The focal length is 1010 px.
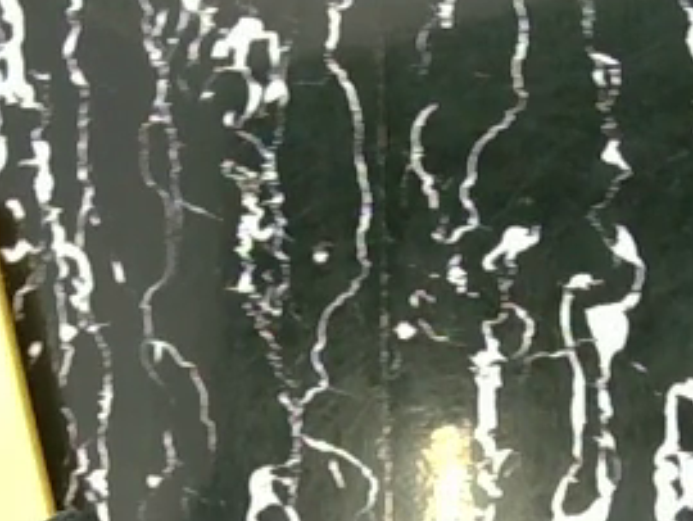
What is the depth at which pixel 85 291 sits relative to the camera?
47.1 cm

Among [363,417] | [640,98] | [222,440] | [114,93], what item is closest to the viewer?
[640,98]

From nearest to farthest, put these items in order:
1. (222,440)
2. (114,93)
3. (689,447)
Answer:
(689,447)
(222,440)
(114,93)

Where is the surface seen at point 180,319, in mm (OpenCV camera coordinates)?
(-72, 27, 446)

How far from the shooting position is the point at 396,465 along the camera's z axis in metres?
0.39

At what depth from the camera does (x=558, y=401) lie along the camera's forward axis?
14.49 inches

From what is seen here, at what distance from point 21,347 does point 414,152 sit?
8.42 inches

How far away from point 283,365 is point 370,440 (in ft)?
0.17

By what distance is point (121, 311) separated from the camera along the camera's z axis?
46.0 cm

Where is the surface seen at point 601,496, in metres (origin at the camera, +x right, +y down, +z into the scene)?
(0.094, 0.086, 0.356)

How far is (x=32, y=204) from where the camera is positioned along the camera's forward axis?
0.49 m

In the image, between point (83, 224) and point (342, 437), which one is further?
point (83, 224)

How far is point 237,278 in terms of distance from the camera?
43.5 cm

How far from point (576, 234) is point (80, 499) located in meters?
0.25

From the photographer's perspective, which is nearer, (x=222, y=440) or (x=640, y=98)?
(x=640, y=98)

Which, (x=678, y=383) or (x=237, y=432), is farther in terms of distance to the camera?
(x=237, y=432)

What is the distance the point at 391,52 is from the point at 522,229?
0.09 metres

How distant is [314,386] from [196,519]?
82 millimetres

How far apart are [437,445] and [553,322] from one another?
0.07 meters

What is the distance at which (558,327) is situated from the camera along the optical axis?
1.220 ft

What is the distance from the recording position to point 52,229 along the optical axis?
1.585 feet

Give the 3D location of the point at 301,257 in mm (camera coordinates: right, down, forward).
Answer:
(-18, 0, 423)

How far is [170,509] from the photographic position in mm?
437
